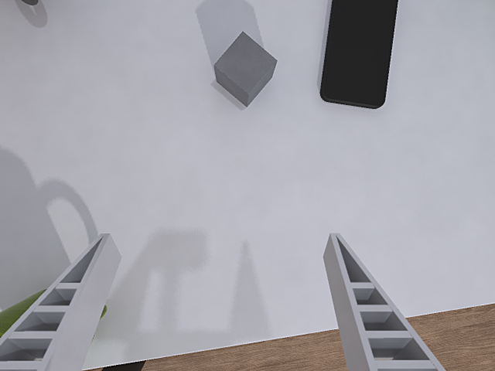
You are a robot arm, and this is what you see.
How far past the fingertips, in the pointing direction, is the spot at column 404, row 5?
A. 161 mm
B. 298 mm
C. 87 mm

B

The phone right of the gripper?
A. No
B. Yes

B

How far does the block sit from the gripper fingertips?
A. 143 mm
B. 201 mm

B

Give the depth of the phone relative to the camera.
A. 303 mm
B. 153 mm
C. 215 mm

A

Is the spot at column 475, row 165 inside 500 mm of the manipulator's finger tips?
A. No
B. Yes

B

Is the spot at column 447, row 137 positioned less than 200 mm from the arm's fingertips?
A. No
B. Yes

A

